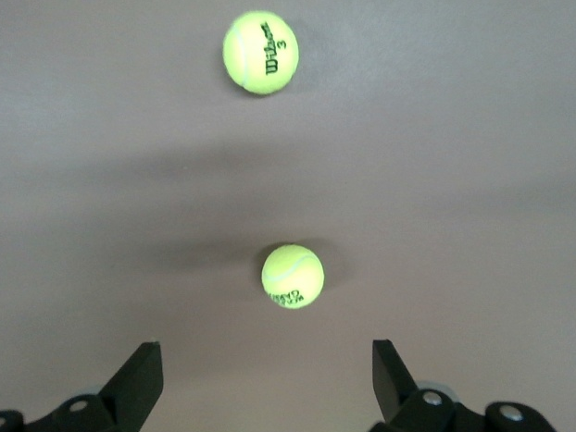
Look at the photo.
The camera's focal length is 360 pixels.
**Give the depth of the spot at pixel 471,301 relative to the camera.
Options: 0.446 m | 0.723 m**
0.446 m

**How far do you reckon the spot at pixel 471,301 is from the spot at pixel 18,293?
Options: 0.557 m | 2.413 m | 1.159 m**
0.557 m

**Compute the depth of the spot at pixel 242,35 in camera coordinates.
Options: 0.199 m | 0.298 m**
0.298 m

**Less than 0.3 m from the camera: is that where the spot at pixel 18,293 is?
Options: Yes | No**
No

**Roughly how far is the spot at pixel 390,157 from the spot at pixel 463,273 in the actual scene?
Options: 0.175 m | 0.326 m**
0.175 m

